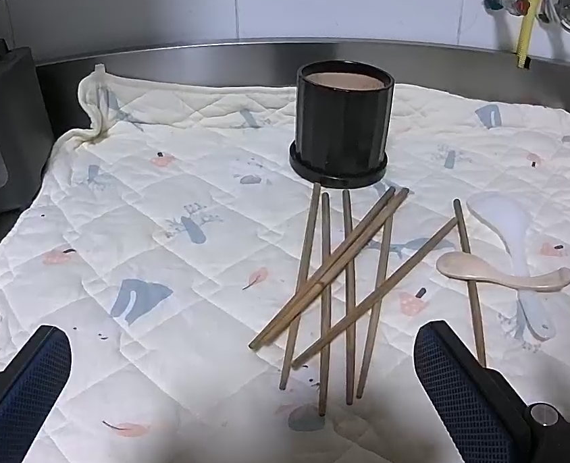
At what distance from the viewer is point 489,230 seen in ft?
1.289

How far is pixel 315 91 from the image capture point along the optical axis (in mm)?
392

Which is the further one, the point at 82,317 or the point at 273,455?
the point at 82,317

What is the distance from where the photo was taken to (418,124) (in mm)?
559

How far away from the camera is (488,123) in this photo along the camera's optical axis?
1.842 ft

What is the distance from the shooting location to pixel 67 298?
0.303 m

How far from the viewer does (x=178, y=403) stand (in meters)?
0.245

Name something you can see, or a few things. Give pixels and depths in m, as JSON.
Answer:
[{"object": "black holder", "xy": [342, 125], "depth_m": 0.400}, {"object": "quilted cloth", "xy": [173, 209], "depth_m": 0.402}]

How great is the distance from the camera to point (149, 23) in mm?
484

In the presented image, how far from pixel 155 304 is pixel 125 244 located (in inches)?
3.13

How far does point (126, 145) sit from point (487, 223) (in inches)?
17.31

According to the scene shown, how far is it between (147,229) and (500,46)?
0.593m

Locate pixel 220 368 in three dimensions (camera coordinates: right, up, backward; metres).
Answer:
(-0.042, -0.092, -0.268)

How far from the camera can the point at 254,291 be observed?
1.063ft

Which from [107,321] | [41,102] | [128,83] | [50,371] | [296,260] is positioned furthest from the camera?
[128,83]

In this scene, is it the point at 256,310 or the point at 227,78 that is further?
the point at 227,78

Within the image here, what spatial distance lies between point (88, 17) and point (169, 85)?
0.499ft

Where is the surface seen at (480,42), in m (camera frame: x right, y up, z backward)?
(0.315, 0.288, -0.555)
